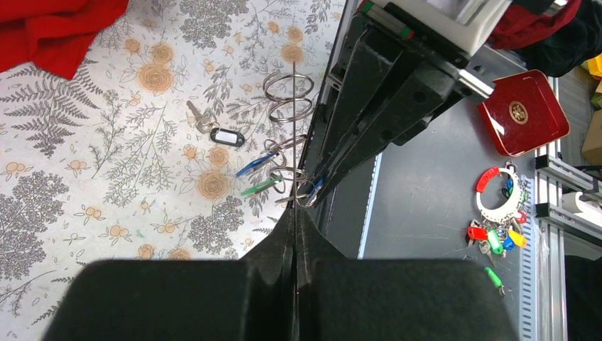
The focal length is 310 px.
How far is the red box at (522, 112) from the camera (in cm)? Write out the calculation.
True span ≈ 17.1 cm
Edges: (506, 77), (538, 147)
Apparent span = sqrt((538 - 506)^2 + (147 - 77)^2) = 77 px
Distance from the camera = focal length * true span / apparent span = 310 * 17.1 / 77 = 68.8 cm
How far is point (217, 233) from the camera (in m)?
0.407
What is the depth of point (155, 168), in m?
0.400
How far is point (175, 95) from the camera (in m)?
0.432
